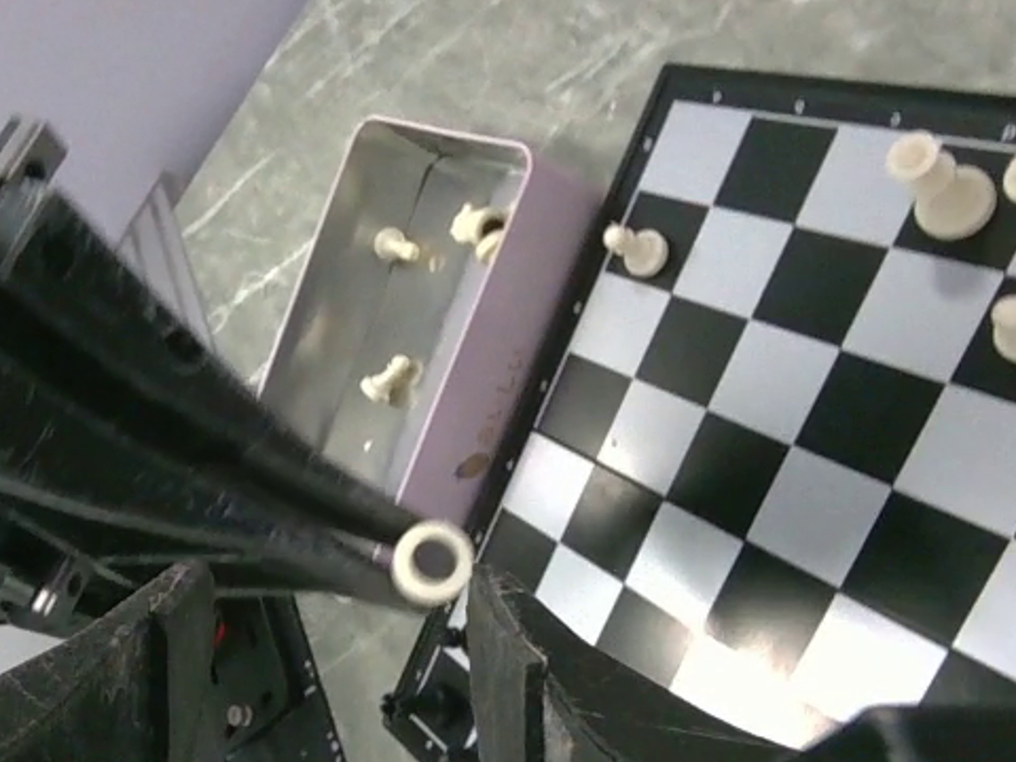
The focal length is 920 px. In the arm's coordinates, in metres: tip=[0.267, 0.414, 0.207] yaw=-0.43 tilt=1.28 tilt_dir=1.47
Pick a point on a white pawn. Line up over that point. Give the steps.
White pawn: at (955, 193)
Spot straight below the gripper: (805, 642)
Error right in the image ~ 0.061 m
Error up in the image ~ 0.112 m
Image right, in the arm's axes = (cos(yaw), sin(yaw)) = (cos(-0.43), sin(-0.43)) = (0.909, -0.417)
Image up, in the arm's axes = (-sin(yaw), cos(yaw)) = (0.417, 0.909)
Move = error right * image right + error up * image up = 0.061 * (0.909, -0.417) + 0.112 * (0.417, 0.909) = (0.102, 0.076) m
New position = tip + move = (0.267, 0.414) + (0.102, 0.076) = (0.369, 0.490) m
Length of the move = sqrt(0.102**2 + 0.076**2) = 0.127 m
Lined up before the move (within 0.02 m)? 0.127 >= 0.02, so no
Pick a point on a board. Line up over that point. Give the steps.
Board: at (843, 517)
Spot straight below the gripper: (805, 642)
Error right in the image ~ 0.015 m
Error up in the image ~ 0.034 m
Image right, in the arm's axes = (cos(yaw), sin(yaw)) = (cos(-0.43), sin(-0.43)) = (0.909, -0.417)
Image up, in the arm's axes = (-sin(yaw), cos(yaw)) = (0.417, 0.909)
Move = error right * image right + error up * image up = 0.015 * (0.909, -0.417) + 0.034 * (0.417, 0.909) = (0.028, 0.025) m
New position = tip + move = (0.267, 0.414) + (0.028, 0.025) = (0.295, 0.439) m
Length of the move = sqrt(0.028**2 + 0.025**2) = 0.038 m
Lined up before the move (within 0.02 m)? 0.038 >= 0.02, so no
